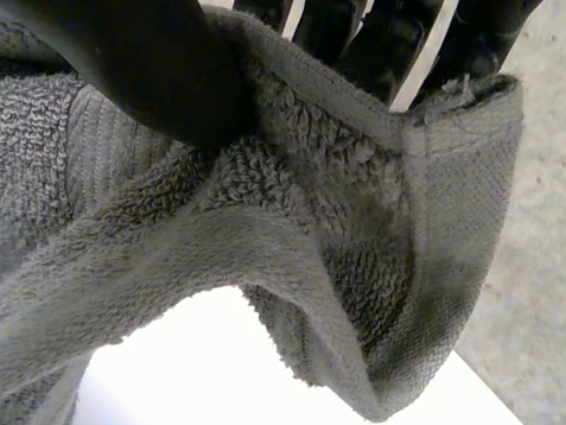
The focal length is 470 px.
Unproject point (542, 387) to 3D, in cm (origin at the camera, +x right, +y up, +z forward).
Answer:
(35.1, -23.6, 64.5)

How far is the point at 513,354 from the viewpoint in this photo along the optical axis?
66.0 centimetres

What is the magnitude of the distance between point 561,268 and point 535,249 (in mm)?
37

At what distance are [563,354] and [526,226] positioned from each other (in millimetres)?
174

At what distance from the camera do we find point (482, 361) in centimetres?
68.7

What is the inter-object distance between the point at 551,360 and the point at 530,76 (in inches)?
14.79

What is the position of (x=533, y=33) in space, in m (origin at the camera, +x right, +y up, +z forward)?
(0.318, 0.227, 0.576)

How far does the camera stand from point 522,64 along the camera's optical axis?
59.0 centimetres

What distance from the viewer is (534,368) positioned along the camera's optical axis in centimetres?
64.7

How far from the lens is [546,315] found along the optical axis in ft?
2.057

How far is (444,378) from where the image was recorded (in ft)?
2.107

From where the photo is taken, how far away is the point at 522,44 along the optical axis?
586 millimetres

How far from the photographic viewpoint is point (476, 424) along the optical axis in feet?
1.986

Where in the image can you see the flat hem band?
[446, 243]
